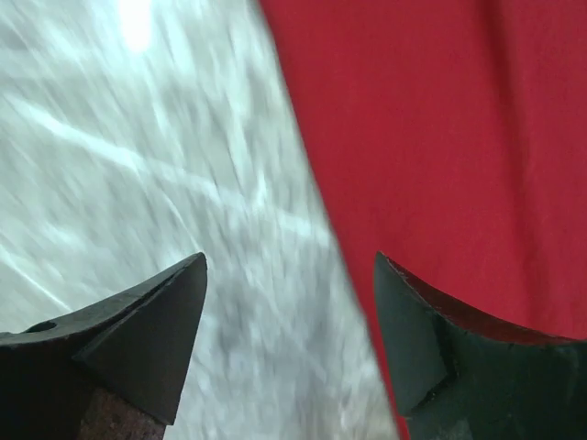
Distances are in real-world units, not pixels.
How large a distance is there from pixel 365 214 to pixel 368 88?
0.219ft

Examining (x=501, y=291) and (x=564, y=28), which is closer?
(x=564, y=28)

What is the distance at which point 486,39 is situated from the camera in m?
0.18

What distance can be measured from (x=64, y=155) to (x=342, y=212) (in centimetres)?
14.2

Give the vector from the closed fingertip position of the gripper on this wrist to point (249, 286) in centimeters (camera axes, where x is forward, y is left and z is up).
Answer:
(5.6, 2.4, -2.0)

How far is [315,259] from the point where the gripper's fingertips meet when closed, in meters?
0.06

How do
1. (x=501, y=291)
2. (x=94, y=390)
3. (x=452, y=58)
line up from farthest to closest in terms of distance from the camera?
1. (x=501, y=291)
2. (x=452, y=58)
3. (x=94, y=390)

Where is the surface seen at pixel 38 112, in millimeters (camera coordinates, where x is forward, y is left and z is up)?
(166, 122, 49)

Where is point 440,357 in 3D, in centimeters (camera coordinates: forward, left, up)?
(7.5, -2.9, -2.9)

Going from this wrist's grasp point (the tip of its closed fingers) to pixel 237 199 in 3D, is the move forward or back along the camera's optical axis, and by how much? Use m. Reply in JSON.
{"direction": "forward", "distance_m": 0.041}

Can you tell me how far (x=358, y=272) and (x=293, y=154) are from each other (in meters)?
0.08

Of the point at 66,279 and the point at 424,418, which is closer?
the point at 424,418

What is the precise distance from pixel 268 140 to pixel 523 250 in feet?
0.56

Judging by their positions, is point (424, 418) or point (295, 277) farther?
point (295, 277)

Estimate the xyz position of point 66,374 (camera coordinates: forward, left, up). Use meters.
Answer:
(0.062, 0.040, -0.027)

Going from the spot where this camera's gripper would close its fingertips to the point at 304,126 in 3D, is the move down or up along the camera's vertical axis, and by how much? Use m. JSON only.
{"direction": "up", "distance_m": 0.065}

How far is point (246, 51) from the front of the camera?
6.73 inches

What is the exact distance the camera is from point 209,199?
18.8cm

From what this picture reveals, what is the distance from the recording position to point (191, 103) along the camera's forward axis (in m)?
0.17

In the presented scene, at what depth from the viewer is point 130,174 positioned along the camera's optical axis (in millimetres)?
180

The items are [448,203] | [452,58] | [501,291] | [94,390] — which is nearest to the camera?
[94,390]

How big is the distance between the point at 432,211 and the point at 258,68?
12.2cm

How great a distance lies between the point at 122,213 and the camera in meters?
0.18

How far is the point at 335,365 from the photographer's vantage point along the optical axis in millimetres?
229

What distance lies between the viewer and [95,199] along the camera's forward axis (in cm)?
18.1

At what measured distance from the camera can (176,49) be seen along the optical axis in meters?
0.17

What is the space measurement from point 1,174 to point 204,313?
0.12m
